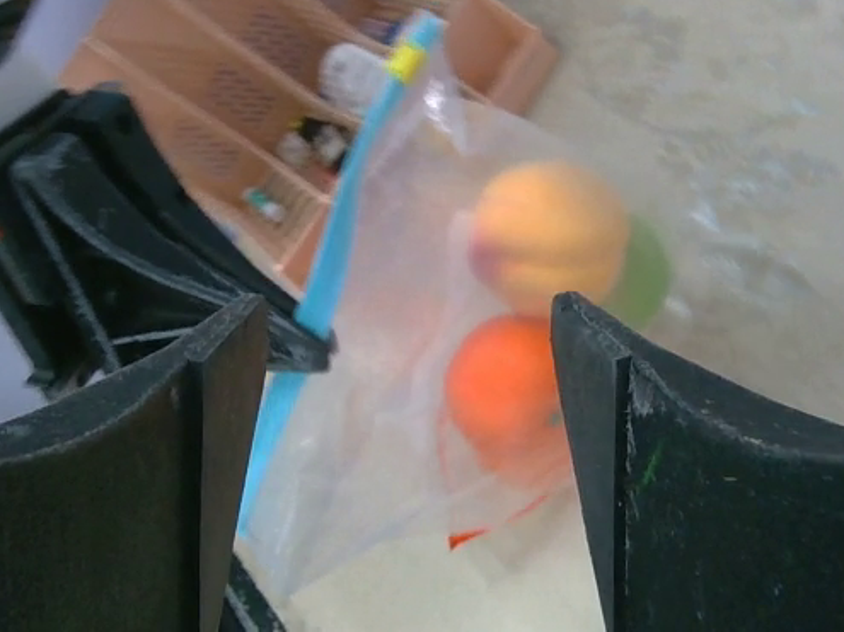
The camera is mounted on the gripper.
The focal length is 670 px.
Lining my fingers up with the blue zip strip at column 317, row 309 takes a sideways move of 3 centimeters to the left.
Seen from the camera, the blue zip strip at column 317, row 309 lies at a depth of 25 centimeters.
